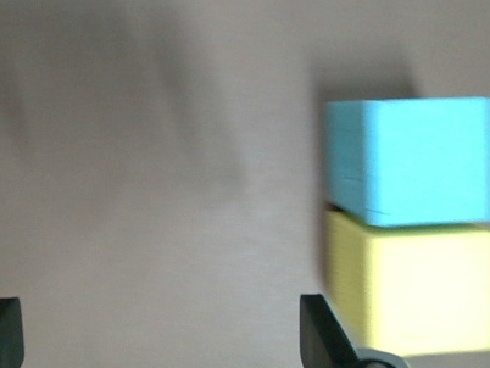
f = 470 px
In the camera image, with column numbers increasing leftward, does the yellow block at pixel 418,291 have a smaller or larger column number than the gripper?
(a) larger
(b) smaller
(b) smaller
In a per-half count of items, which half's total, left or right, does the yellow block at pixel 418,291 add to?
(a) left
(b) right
(b) right
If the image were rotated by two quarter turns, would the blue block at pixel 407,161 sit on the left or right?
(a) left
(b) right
(a) left
